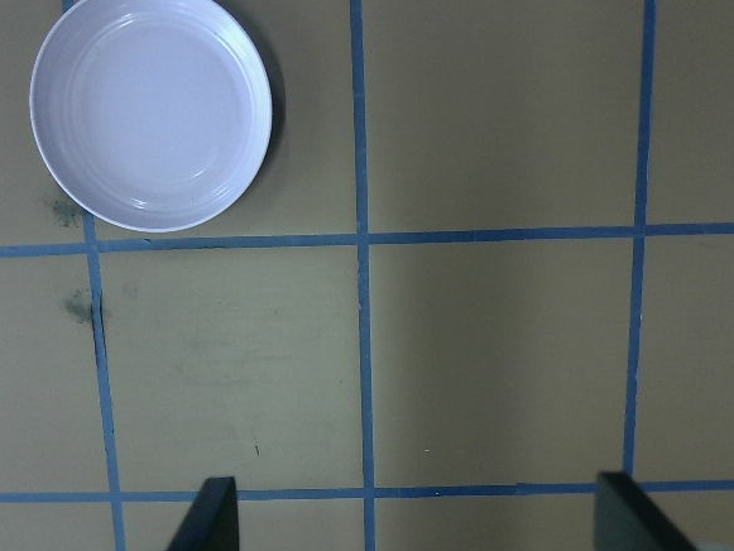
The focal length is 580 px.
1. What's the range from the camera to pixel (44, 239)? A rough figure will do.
From where the picture was taken, pixel (44, 239) is about 20 in away.
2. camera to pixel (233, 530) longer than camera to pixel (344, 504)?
no
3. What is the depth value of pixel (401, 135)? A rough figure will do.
From the viewpoint of this photo, pixel (401, 135) is 20 in away.
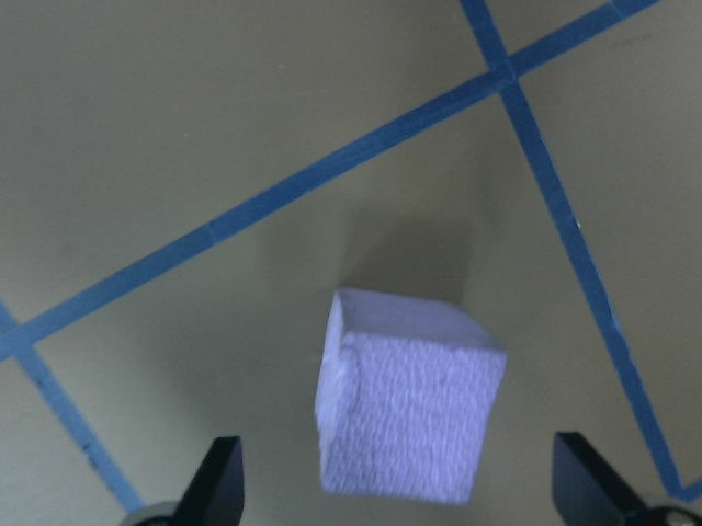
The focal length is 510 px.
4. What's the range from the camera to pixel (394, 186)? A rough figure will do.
From where the picture was taken, pixel (394, 186) is about 9 in away.
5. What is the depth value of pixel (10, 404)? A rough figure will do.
From the viewpoint of this photo, pixel (10, 404) is 9 in away.
